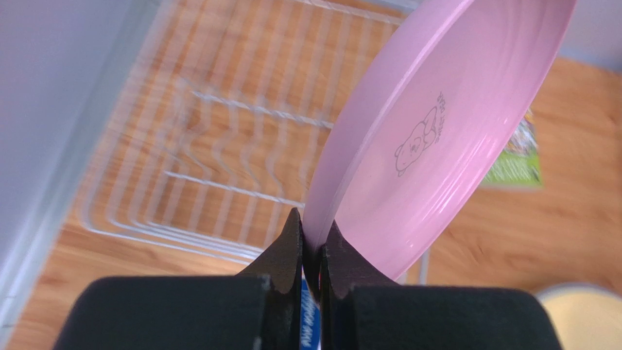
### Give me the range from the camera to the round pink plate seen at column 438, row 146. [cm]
Roughly 18.5 cm from the viewpoint.

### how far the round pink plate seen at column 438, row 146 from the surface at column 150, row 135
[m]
About 0.377 m, straight-line.

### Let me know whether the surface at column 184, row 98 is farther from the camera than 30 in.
No.

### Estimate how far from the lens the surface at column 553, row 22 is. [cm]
15.7 cm or so.

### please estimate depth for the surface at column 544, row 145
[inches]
Approximately 18.3 in.

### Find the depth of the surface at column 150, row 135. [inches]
I'd estimate 16.5 in.

